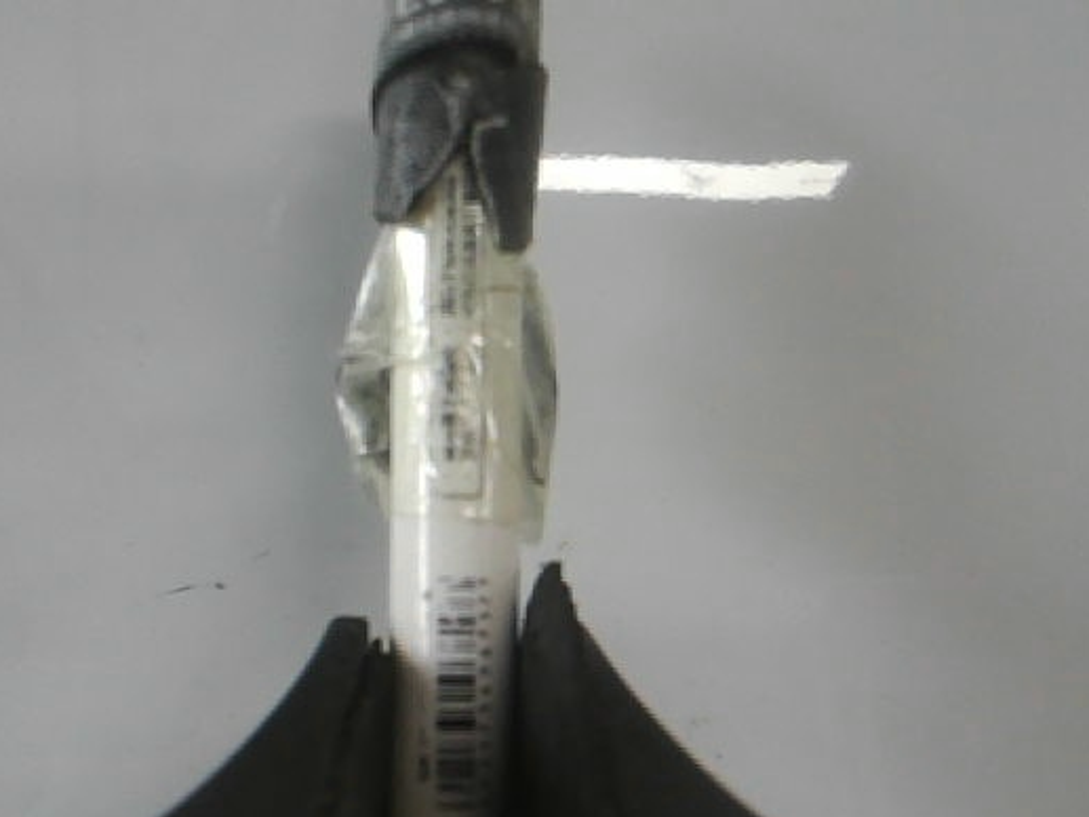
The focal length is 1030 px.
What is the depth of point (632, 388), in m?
0.17
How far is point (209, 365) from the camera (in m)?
0.17
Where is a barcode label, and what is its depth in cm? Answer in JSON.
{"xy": [462, 594], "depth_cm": 10.8}
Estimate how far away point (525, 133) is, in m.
0.11
